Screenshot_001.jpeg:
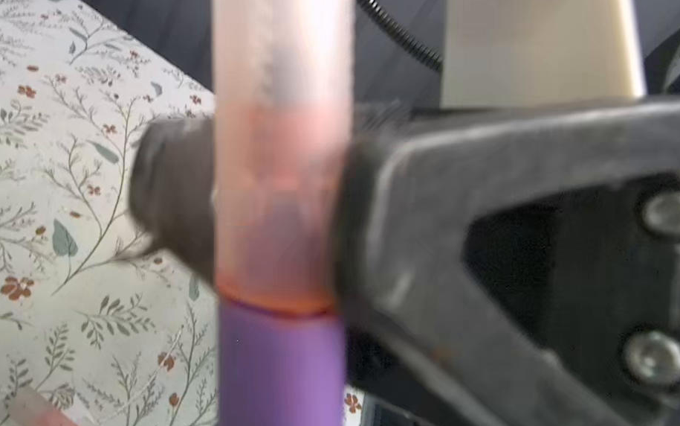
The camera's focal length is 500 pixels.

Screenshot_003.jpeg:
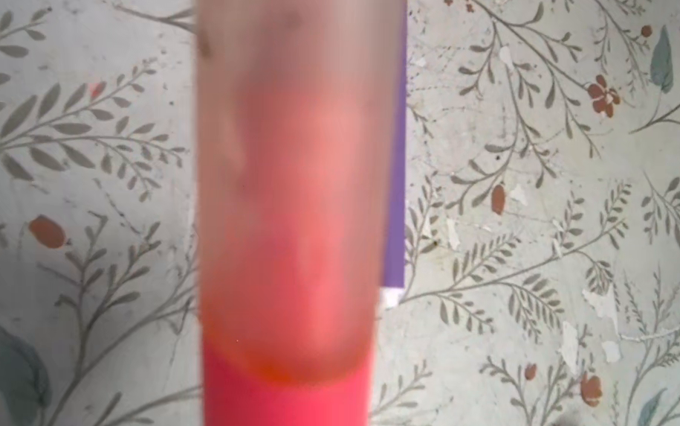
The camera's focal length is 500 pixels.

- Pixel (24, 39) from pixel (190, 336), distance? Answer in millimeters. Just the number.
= 89
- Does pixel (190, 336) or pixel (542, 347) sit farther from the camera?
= pixel (542, 347)
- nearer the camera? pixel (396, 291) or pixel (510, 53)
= pixel (396, 291)
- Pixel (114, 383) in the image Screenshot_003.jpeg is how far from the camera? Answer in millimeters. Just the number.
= 131
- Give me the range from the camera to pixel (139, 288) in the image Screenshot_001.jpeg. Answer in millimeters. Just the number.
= 355
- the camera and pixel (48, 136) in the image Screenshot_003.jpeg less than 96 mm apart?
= no
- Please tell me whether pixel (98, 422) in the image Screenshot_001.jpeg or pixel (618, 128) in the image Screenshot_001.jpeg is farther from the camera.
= pixel (98, 422) in the image Screenshot_001.jpeg
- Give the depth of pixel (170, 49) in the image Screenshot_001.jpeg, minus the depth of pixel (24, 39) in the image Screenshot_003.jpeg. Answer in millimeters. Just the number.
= 541
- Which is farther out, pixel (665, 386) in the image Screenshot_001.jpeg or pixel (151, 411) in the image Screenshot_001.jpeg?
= pixel (151, 411) in the image Screenshot_001.jpeg
